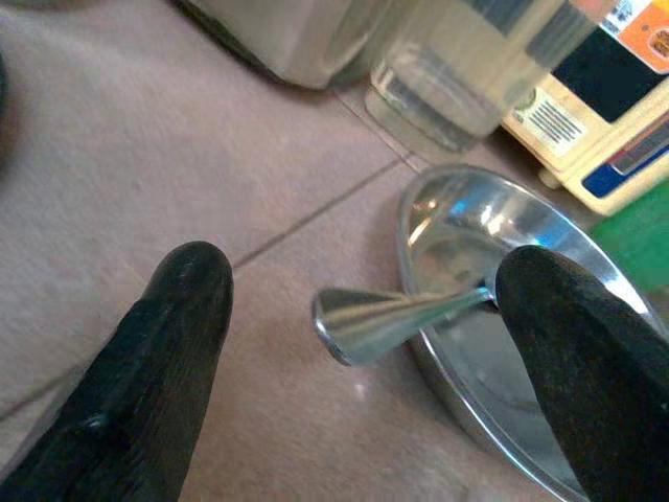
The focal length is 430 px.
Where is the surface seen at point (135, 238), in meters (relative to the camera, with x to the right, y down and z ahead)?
(-0.069, -0.004, 0.143)

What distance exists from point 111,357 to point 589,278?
0.085 meters

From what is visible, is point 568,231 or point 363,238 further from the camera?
point 568,231

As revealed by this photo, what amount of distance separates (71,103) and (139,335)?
142 millimetres

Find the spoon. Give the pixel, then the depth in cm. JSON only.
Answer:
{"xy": [404, 312], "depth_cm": 13.7}

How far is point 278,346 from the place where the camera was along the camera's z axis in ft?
0.478

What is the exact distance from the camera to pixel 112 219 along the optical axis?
14.4 centimetres

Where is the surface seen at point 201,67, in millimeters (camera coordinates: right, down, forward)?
(-70, -94, 214)

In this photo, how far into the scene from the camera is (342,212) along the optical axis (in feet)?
0.658

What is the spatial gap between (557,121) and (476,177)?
99 millimetres

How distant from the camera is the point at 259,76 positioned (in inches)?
9.17

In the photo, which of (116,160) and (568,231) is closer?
(116,160)

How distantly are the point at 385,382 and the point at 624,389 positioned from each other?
0.335 feet

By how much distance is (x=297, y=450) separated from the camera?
129 millimetres

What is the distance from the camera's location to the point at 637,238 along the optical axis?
278 millimetres

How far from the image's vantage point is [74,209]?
139 mm

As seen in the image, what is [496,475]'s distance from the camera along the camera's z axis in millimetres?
153

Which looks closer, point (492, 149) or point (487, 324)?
point (487, 324)
